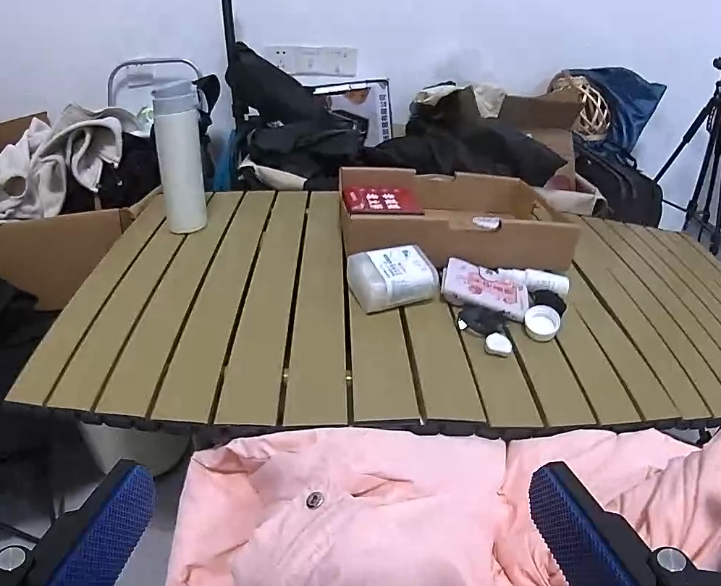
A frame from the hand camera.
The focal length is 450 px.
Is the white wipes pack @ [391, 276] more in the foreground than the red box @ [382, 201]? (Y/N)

Y

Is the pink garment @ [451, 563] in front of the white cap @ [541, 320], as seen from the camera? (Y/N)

Y

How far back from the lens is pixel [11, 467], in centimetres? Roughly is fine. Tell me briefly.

The distance from the camera to pixel [11, 467] is 54 cm.

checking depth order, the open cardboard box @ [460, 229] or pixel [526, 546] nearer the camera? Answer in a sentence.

Between pixel [526, 546] and the open cardboard box @ [460, 229], the nearer to the camera turns out to be pixel [526, 546].

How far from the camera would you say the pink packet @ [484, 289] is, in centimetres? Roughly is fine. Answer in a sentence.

From the lens, the pink packet @ [484, 289] is about 49 cm away.

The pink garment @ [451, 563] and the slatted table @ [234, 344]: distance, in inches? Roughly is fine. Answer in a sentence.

The direct distance between the pink garment @ [451, 563] and the slatted table @ [234, 344] works out to 11 in.

